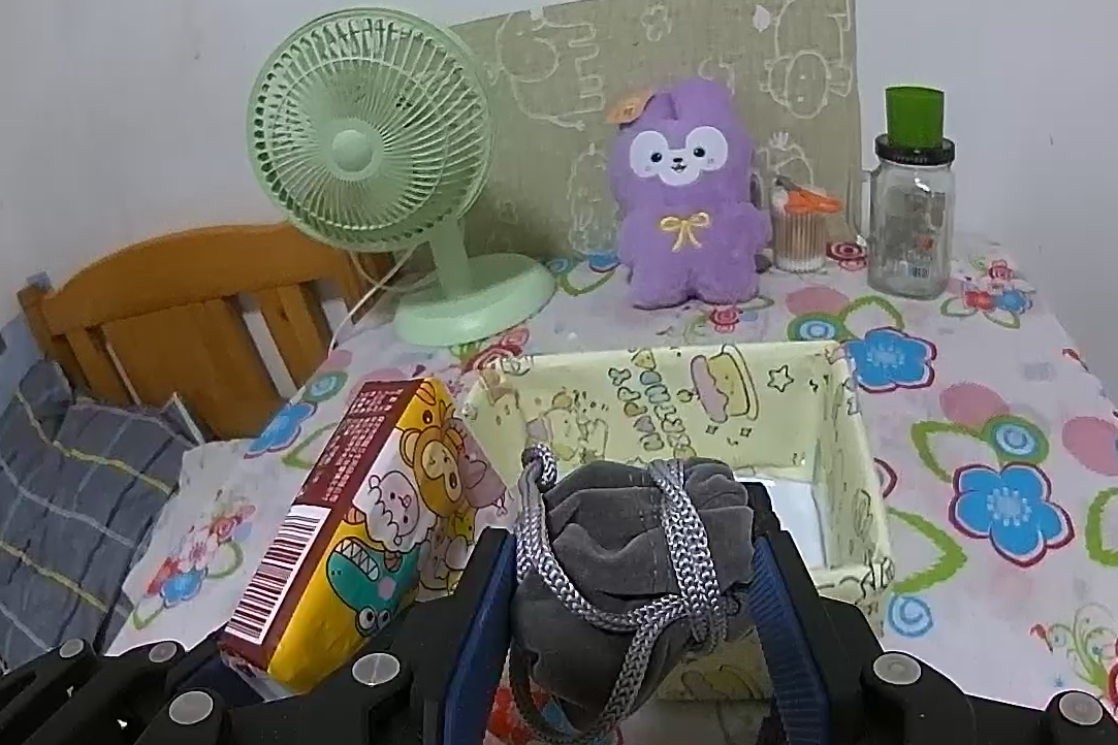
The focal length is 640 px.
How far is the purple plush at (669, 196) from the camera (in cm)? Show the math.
Real span ≈ 12.2 cm
Edge pixels: (618, 202), (750, 187)
Span in the image = √((750 − 618)² + (202 − 187)²) = 133 px
Distance from the camera = focal length × real span ÷ span in the image = 640 × 12.2 ÷ 133 = 58.7 cm
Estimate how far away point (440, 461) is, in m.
0.135
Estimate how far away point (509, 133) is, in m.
0.642
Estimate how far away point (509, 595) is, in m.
0.109
